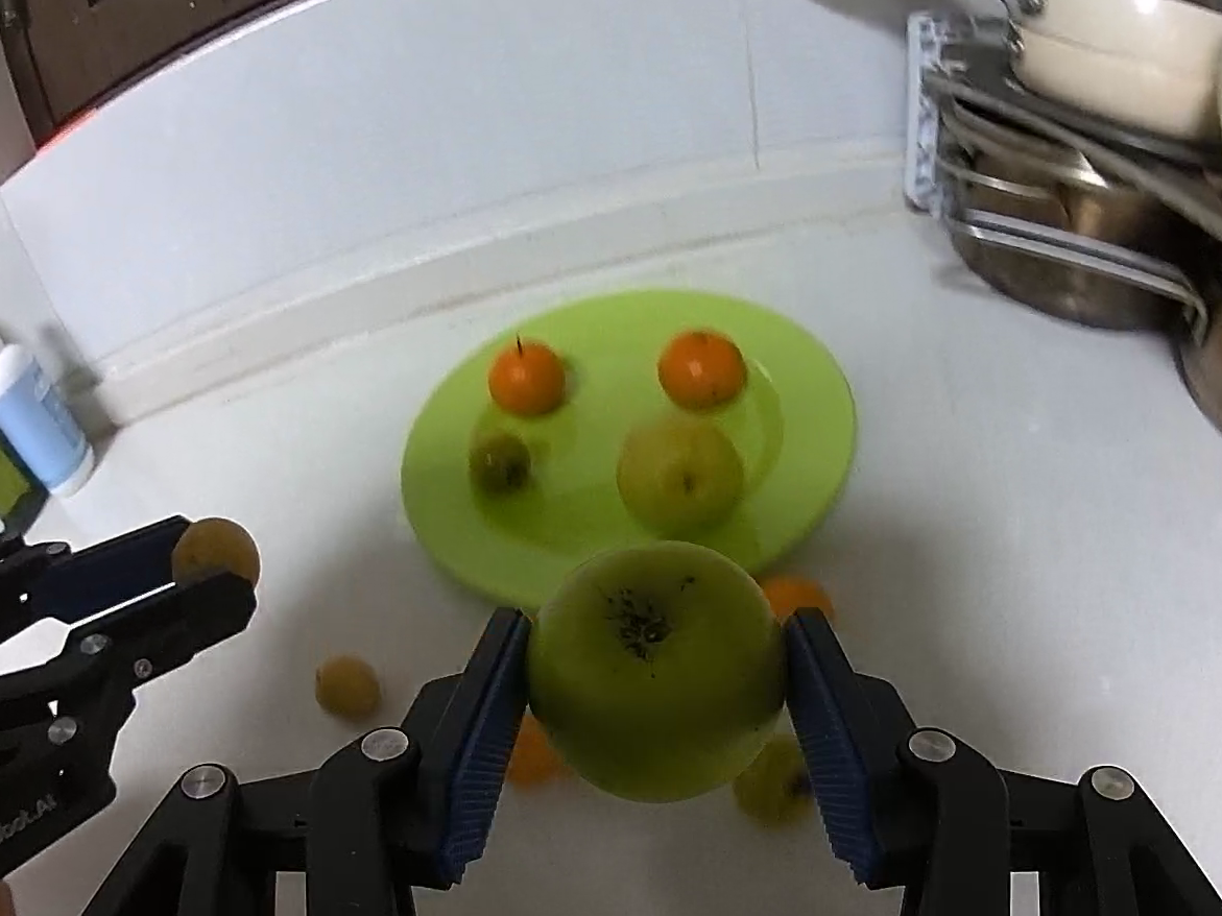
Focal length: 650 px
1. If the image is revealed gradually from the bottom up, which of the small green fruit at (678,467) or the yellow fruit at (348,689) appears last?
the small green fruit
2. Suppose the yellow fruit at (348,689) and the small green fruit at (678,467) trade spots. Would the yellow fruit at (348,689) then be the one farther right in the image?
yes
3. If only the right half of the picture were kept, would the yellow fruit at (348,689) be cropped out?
yes
